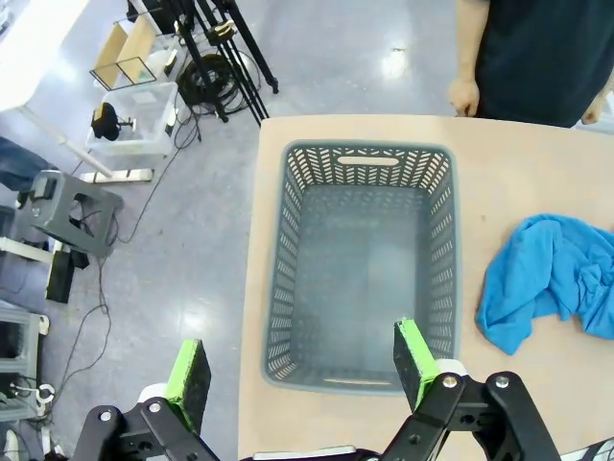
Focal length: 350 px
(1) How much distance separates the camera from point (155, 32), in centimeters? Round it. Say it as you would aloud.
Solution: one hundred sixty-five centimetres
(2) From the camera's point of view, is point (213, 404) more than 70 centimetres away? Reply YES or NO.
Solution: YES
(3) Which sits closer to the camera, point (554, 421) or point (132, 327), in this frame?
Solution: point (554, 421)
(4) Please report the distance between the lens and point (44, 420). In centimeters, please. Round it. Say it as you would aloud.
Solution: one hundred thirty-seven centimetres
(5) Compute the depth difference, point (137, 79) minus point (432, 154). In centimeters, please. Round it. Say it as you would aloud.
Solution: one hundred eighteen centimetres
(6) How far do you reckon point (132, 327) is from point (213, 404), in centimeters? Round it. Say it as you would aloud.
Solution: fifty-two centimetres
